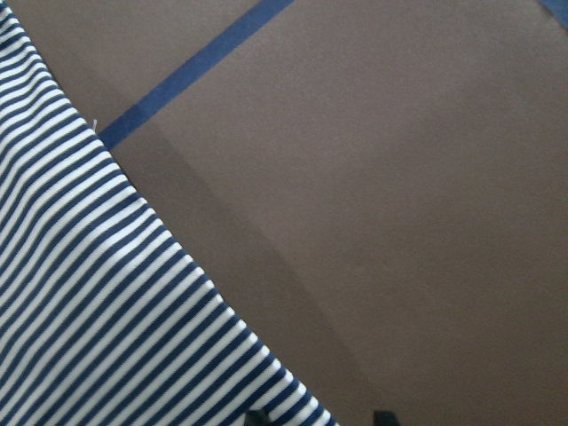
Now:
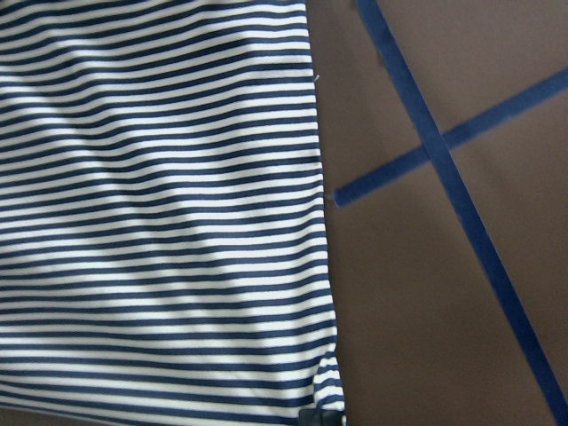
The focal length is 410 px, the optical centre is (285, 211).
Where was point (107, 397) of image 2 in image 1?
out of view
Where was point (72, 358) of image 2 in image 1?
out of view
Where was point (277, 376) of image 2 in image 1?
out of view
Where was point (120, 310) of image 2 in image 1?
out of view
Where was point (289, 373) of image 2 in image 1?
out of view
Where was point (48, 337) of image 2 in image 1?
out of view
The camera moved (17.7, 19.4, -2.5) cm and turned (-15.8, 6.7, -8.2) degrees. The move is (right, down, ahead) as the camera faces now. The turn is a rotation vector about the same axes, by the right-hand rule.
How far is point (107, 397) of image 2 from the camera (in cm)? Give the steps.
Same point in image 1: out of view, so can't triangulate
Estimated depth ≈ 21.4 cm
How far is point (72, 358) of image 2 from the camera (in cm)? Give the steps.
Same point in image 1: out of view, so can't triangulate
Estimated depth ≈ 22.4 cm
